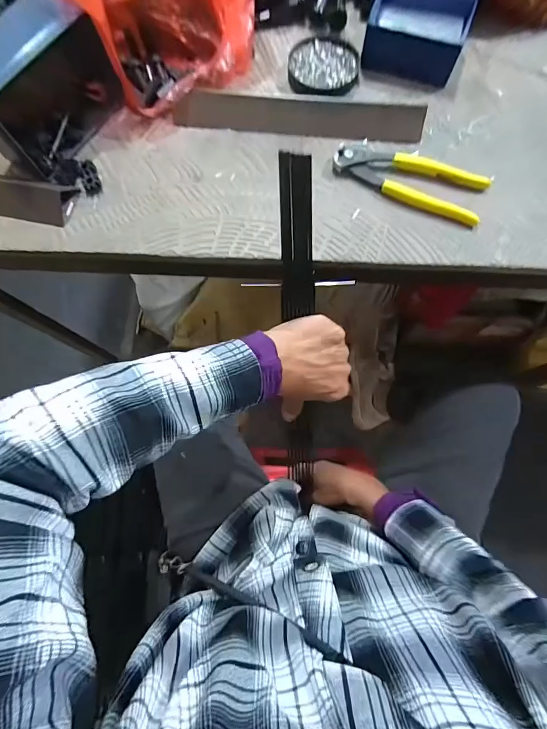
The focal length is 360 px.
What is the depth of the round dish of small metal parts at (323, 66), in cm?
43.4
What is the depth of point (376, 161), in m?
0.372
